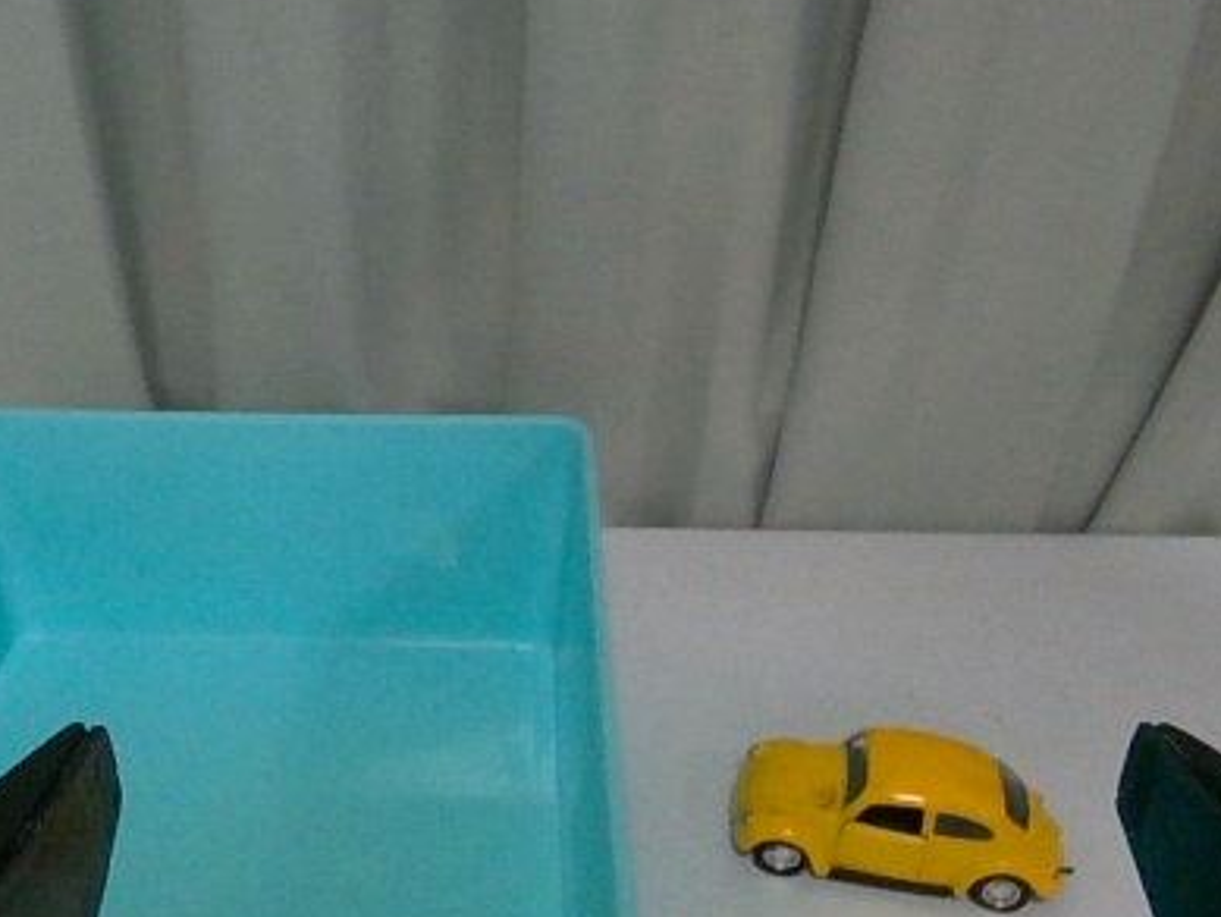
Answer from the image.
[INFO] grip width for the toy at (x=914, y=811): 4.9 cm
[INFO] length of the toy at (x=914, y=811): 10.4 cm
